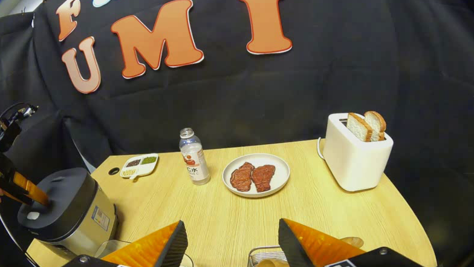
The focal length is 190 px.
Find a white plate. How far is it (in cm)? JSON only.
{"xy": [259, 160], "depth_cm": 63.6}
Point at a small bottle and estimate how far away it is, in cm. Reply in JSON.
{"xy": [190, 145], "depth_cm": 53.3}
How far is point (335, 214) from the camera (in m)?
0.37
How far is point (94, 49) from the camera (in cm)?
62.8
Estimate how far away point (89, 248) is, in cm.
26.8
